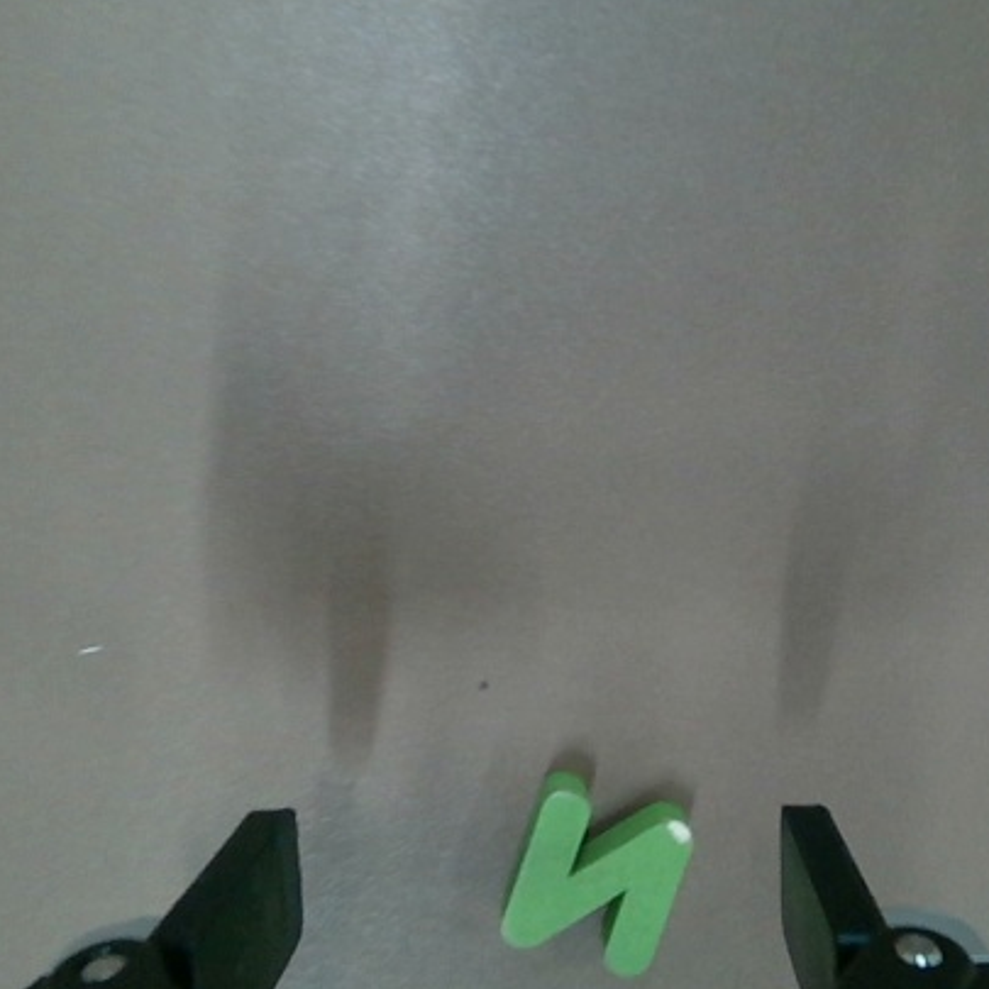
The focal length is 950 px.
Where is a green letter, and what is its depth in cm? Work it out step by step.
Location: (631, 865)
Endpoints: (527, 855), (672, 898)
Size in the image = √((672 − 527)² + (898 − 855)²) = 151 px
Physical size ≈ 2.9 cm
Depth = focal length × physical size / size in the image = 950 × 2.9 / 151 = 18.2 cm
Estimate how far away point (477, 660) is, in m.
0.177
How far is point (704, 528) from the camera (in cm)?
17.7
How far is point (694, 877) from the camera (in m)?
0.185
